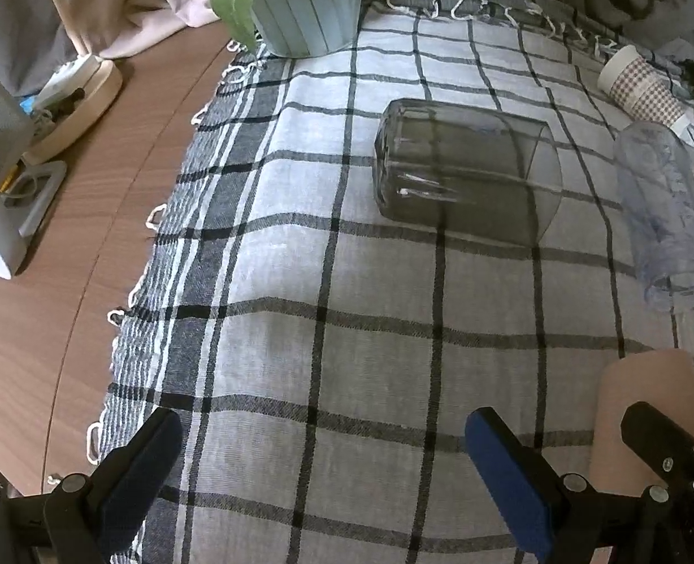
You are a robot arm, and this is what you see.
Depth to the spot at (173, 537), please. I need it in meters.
~0.14 m.
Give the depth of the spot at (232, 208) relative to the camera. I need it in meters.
~0.21 m.
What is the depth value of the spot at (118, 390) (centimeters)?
~17 cm.
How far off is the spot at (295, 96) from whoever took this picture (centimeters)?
~25 cm.
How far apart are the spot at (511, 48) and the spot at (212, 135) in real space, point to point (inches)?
~13 in.
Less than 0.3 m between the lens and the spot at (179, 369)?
Yes.
